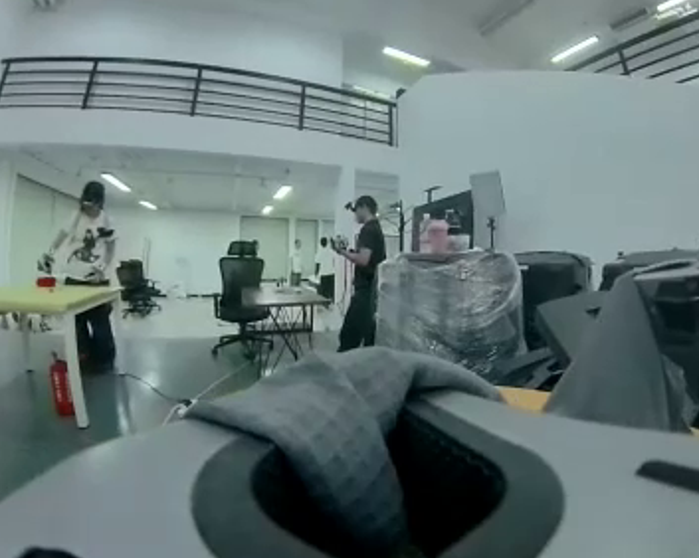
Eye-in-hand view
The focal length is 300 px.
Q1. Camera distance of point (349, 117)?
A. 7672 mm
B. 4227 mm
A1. B

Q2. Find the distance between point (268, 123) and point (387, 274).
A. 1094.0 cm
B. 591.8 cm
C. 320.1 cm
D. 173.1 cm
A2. C

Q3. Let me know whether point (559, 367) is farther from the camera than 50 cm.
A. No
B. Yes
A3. B

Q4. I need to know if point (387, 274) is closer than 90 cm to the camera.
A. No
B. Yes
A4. A

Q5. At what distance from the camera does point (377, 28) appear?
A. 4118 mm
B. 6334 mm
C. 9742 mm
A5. A

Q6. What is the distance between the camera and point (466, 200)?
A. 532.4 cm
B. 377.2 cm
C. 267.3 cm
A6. C

